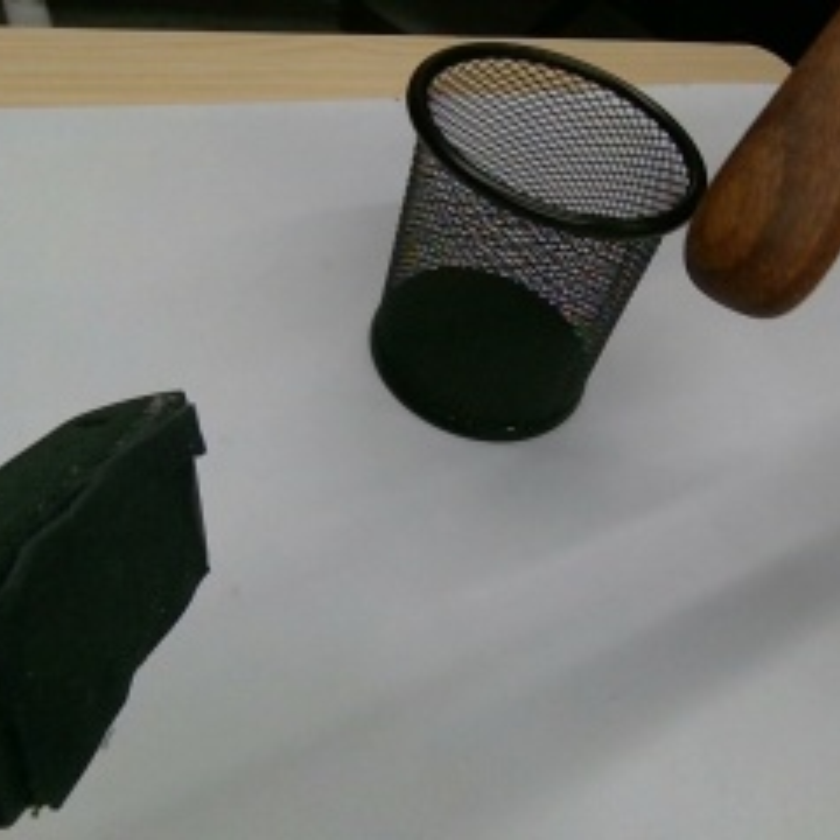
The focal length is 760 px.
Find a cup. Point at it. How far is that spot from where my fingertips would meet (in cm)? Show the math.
Where the fingertips would meet: pixel (586, 471), depth ≈ 11.4 cm
Cup: pixel (554, 173), depth ≈ 26.2 cm
Forward = object depth - fingertip depth = 26.2 - 11.4 = 14.8 cm
Right of the fingertips ≈ 0.2 cm
Down from the fingertips ≈ -9.3 cm
Total distance = √(forward² + right² + down²) = √(14.8² + 0.2² + (-9.3)²) = 17.5 cm
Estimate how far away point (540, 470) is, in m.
0.266
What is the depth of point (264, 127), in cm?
33.7
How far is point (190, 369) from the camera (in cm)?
24.9
